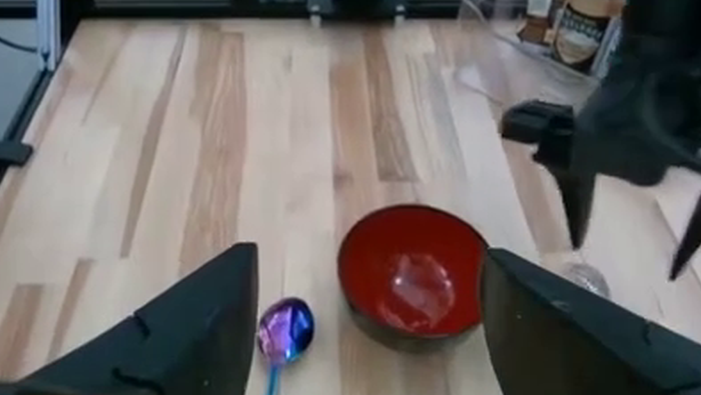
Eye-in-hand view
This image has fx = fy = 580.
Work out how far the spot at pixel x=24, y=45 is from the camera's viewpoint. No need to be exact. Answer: The z-distance from the camera to the spot at pixel x=24, y=45 is 70 centimetres.
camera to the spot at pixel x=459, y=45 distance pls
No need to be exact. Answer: Looking through the camera, the spot at pixel x=459, y=45 is about 72 centimetres away.
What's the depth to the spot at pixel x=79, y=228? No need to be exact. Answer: Measured from the camera, the spot at pixel x=79, y=228 is 50 centimetres away.
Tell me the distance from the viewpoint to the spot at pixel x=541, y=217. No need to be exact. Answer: The distance between the lens and the spot at pixel x=541, y=217 is 54 centimetres.
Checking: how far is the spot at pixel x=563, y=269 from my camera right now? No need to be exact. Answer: From the viewpoint of this photo, the spot at pixel x=563, y=269 is 51 centimetres away.
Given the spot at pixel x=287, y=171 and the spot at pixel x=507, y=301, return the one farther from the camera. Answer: Of the spot at pixel x=287, y=171 and the spot at pixel x=507, y=301, the more distant from the viewpoint is the spot at pixel x=287, y=171.
